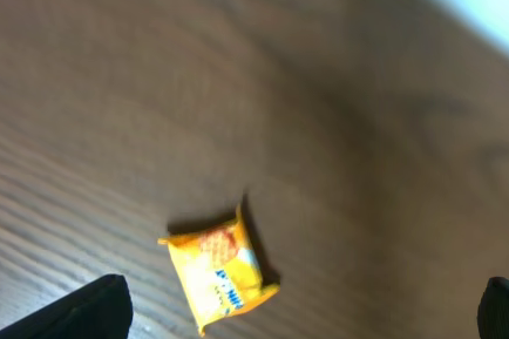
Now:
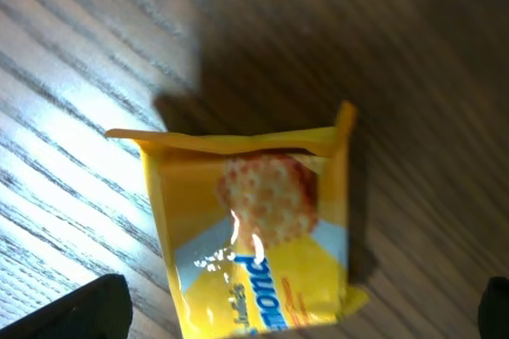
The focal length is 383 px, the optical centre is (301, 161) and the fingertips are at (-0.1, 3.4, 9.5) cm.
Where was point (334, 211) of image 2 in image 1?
[244, 243]
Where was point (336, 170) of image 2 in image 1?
[239, 227]
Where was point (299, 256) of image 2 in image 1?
[235, 265]
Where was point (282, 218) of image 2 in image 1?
[224, 252]
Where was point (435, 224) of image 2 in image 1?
[299, 248]
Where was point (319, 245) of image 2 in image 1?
[242, 259]
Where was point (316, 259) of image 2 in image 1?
[242, 265]
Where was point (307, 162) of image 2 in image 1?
[228, 229]
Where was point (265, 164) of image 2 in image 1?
[213, 233]
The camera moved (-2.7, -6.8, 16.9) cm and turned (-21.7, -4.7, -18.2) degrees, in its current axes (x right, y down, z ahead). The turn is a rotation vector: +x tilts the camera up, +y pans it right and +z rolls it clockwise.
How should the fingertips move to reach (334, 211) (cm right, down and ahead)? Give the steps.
Same point in image 1: (244, 243)
Lens distortion: small
Corrected for the turn = (244, 243) rotated by (21.7, 4.7, 18.2) degrees = (276, 82)
Shift in y = 82 - 211 = -129 px
Pixels from centre = 82 - 161 = -79 px
Depth = (focal length * move down - pixels from centre * move ahead) / shift = (383 * (-6.8) - (-79) * 16.9) / (-129) = (-2604.4 - (-1335.1)) / (-129) = -1269.3 / (-129) = 9.8 cm
Right of the camera = (x - centre x) * depth / focal length = (334 - 301) * 9.8 / 383 = 0.8 cm
Down from the camera = (y - centre y) * depth / focal length = (211 - 161) * 9.8 / 383 = 1.3 cm
Offset = (right, down, depth) - fingertips = (0.8, 1.3, 9.8) - (-0.1, 3.4, 9.5) = (0.9, -2.1, 0.3) cm
Would closing now pinch that exact spot? maybe
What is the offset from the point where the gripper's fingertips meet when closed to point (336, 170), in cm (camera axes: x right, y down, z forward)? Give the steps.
Same point in image 1: (239, 227)
Lens distortion: small
Corrected for the turn = (239, 227) rotated by (21.7, 4.7, 18.2) degrees = (276, 65)
Shift in y = 65 - 170 = -105 px
Pixels from centre = 65 - 161 = -96 px
Depth = (focal length * move down - pixels from centre * move ahead) / shift = (383 * (-6.8) - (-96) * 16.9) / (-105) = (-2604.4 - (-1622.4)) / (-105) = -982 / (-105) = 9.4 cm
Right of the camera = (x - centre x) * depth / focal length = (336 - 301) * 9.4 / 383 = 0.9 cm
Down from the camera = (y - centre y) * depth / focal length = (170 - 161) * 9.4 / 383 = 0.2 cm
Offset = (right, down, depth) - fingertips = (0.9, 0.2, 9.4) - (-0.1, 3.4, 9.5) = (1.0, -3.2, -0.1) cm
Would closing now pinch that exact spot? no
